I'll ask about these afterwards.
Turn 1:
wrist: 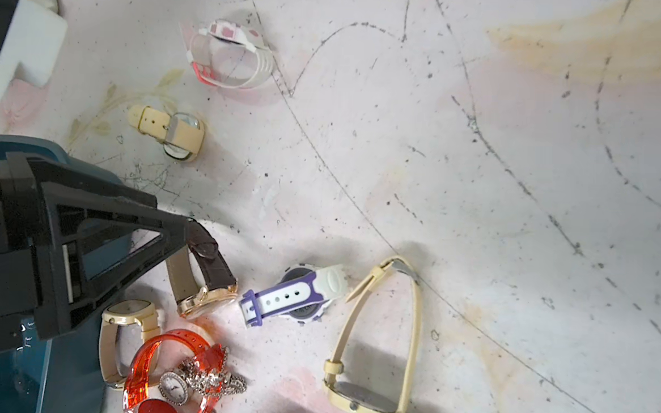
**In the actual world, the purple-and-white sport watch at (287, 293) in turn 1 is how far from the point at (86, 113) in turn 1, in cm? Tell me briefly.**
~28.0 centimetres

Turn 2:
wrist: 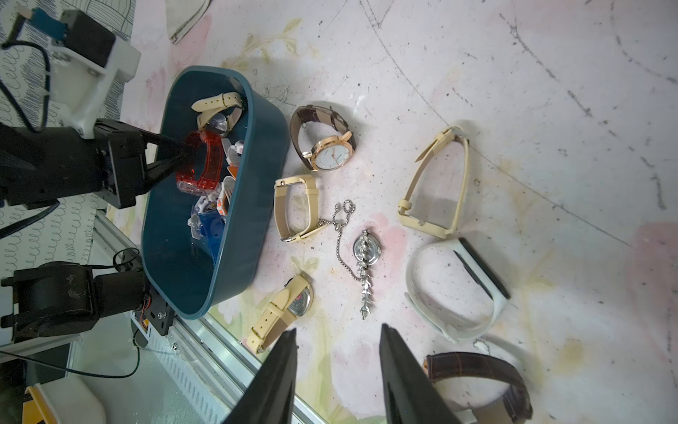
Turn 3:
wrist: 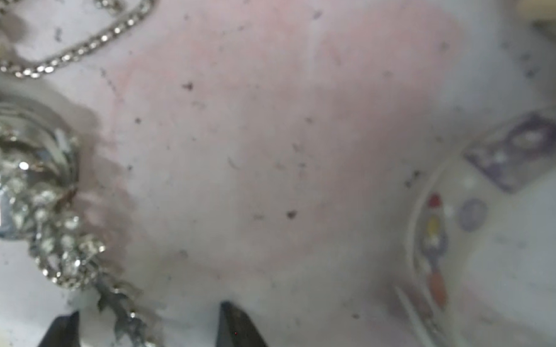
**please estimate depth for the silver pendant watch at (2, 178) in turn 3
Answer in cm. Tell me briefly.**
About 6.9 centimetres.

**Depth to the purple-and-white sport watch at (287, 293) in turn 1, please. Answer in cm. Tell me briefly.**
Close to 19.8 centimetres.

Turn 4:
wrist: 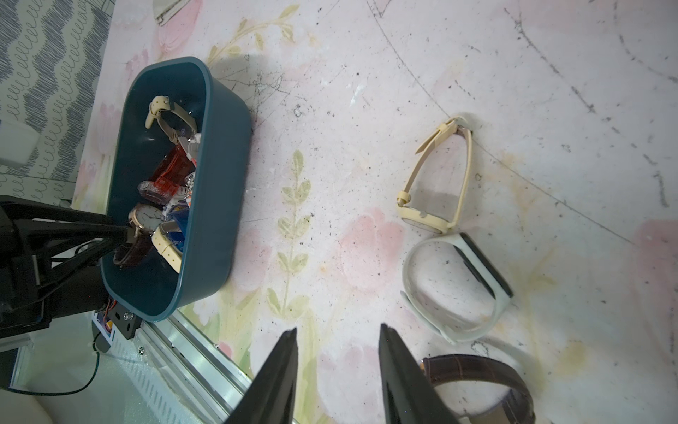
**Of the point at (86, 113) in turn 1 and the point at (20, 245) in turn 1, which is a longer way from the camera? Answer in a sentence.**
I think the point at (86, 113) in turn 1.

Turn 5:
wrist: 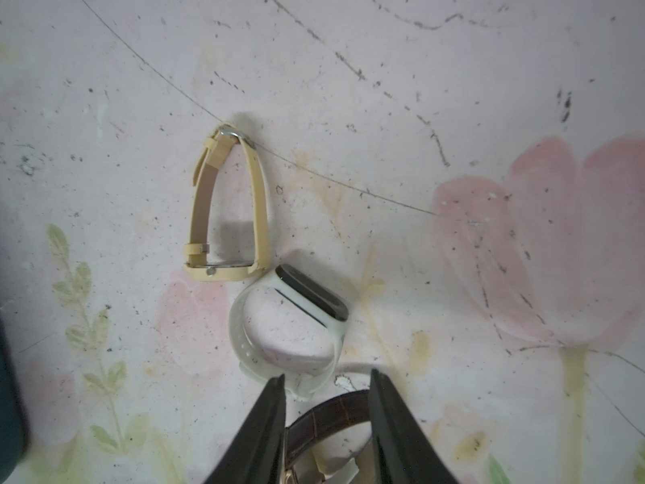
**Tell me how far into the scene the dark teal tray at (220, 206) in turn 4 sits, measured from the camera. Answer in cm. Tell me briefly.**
Looks like 24.0 centimetres.

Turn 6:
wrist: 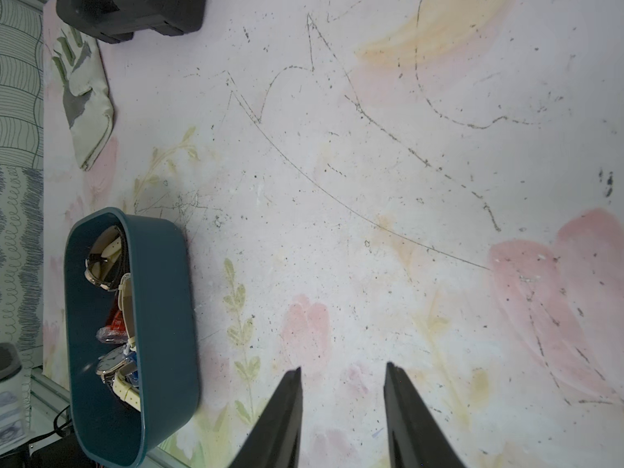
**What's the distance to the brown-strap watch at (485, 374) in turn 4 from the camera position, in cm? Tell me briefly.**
14.0 centimetres.

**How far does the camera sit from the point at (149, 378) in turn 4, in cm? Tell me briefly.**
Somewhere near 32.1 centimetres.

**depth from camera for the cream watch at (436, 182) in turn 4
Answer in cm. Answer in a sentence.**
It's about 18.4 centimetres away.

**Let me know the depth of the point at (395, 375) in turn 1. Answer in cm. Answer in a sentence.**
I'd estimate 21.0 centimetres.

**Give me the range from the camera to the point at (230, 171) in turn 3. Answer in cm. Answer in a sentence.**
It's 8.4 centimetres away.

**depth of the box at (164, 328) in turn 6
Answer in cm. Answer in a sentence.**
That's 30.3 centimetres.

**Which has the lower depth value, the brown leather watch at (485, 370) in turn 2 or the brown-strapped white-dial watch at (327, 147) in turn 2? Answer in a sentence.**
The brown leather watch sits closer.

